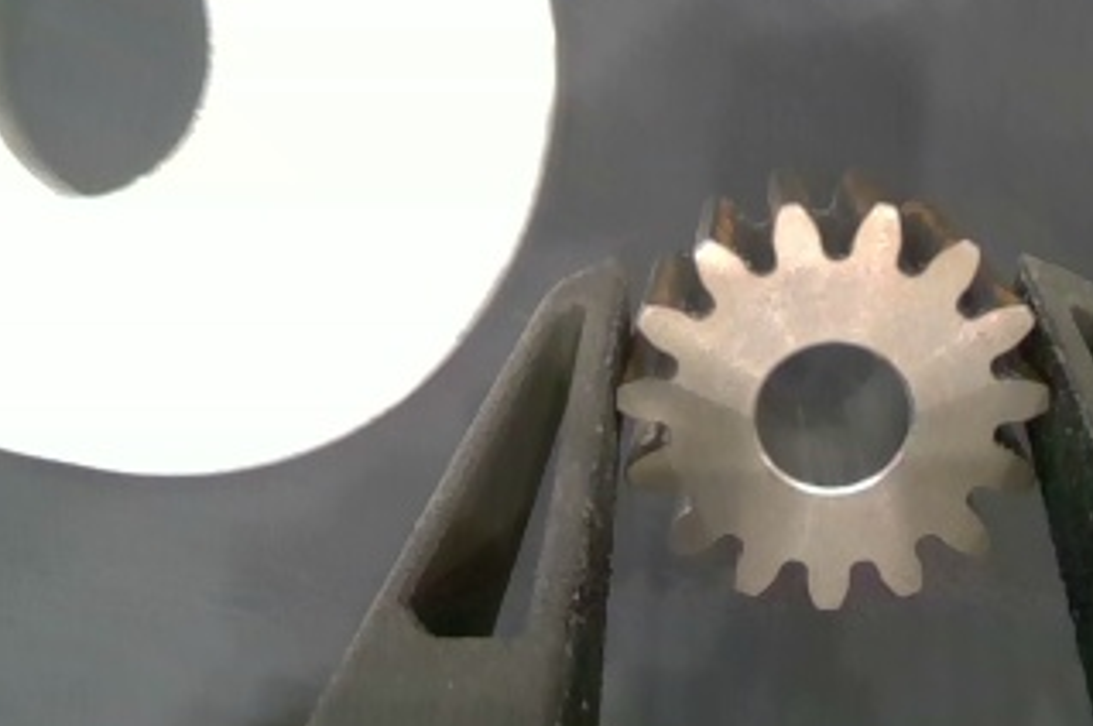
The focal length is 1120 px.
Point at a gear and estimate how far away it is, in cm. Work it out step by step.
Location: (848, 306)
Edge pixels: (736, 536), (949, 238)
Apparent size = sqrt((949 - 736)^2 + (536 - 238)^2) = 366 px
Physical size ≈ 3.5 cm
Depth = focal length * physical size / apparent size = 1120 * 3.5 / 366 = 10.7 cm
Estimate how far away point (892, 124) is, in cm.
17.5
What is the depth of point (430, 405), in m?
0.188
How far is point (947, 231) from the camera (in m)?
0.106
